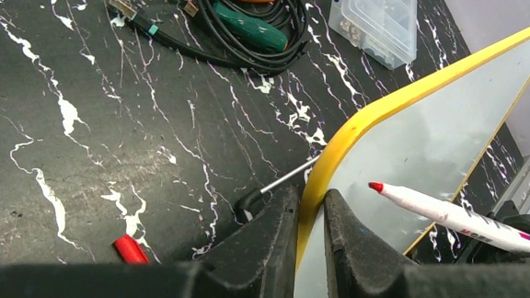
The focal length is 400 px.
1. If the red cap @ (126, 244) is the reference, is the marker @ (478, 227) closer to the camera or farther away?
closer
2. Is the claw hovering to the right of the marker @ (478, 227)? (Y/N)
N
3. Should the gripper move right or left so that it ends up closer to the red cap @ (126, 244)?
left
